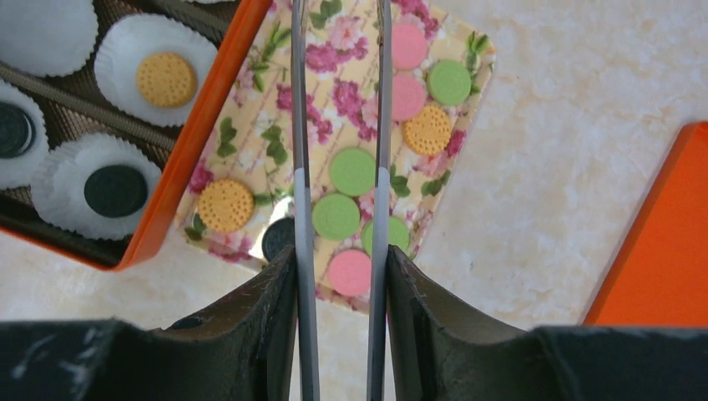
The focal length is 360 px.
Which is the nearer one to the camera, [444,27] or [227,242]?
[227,242]

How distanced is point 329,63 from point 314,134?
0.229ft

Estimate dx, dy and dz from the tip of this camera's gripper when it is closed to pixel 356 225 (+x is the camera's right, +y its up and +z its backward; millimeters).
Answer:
(6, 0, -188)

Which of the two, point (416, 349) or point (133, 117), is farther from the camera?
point (133, 117)

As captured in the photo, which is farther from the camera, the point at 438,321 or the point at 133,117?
the point at 133,117

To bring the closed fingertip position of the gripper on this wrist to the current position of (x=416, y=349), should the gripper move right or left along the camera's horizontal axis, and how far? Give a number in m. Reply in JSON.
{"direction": "right", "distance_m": 0.017}

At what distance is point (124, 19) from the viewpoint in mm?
303

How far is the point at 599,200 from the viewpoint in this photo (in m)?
0.388

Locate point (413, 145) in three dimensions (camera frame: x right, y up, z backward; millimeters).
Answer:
(56, 54, -341)

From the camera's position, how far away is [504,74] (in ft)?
1.218

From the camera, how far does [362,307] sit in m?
0.342

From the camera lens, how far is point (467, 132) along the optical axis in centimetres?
36.6

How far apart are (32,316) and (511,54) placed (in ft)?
1.684

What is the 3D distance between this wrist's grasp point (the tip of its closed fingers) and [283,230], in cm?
18.6

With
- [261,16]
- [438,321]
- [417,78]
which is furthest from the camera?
[417,78]

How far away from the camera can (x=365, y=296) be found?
0.349 metres

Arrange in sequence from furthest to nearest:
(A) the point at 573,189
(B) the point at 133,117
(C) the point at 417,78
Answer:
(A) the point at 573,189, (C) the point at 417,78, (B) the point at 133,117

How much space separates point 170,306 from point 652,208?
19.74 inches

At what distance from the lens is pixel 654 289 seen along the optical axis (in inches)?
15.40

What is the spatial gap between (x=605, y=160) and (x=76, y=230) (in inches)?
20.27

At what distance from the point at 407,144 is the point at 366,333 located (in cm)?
18.7

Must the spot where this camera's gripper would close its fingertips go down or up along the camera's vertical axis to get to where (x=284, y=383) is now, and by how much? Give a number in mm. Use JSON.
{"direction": "down", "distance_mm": 30}

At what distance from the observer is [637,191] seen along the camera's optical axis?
39.6cm

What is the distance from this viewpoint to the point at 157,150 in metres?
0.313

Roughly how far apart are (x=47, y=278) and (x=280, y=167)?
22.4 centimetres

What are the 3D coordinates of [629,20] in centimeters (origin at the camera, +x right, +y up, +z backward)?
(30.3, 20.0, -39.2)

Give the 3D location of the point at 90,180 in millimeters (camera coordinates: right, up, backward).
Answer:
(-222, 19, -300)
